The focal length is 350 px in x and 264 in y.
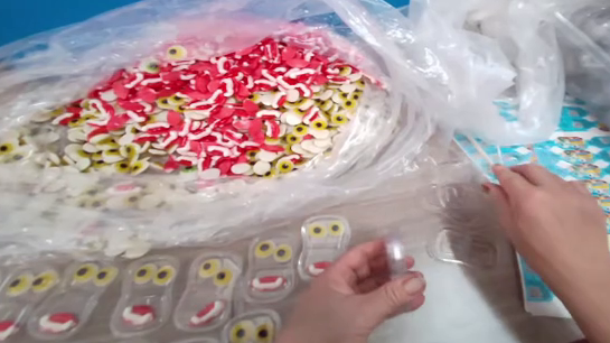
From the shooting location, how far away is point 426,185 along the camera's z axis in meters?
0.436

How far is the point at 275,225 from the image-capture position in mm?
419

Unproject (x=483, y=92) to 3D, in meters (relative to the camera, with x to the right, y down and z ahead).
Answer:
(0.173, -0.097, 0.305)

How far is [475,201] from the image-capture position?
0.412m

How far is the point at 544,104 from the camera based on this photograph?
424mm

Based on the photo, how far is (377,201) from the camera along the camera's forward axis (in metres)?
0.441

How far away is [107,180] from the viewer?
483mm

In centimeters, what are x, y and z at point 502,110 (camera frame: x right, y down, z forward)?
(29.1, -11.2, 46.5)

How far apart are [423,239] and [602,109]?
352mm

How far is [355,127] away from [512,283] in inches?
10.78

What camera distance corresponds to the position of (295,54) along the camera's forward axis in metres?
0.440

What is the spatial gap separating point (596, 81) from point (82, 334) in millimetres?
674

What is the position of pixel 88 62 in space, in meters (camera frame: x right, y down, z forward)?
(-0.225, -0.154, 0.395)

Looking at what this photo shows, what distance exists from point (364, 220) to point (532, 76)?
14.00 inches

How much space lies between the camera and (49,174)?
18.82 inches

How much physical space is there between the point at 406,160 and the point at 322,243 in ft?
0.483

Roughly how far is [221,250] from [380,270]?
0.552 ft

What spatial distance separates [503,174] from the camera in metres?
0.324
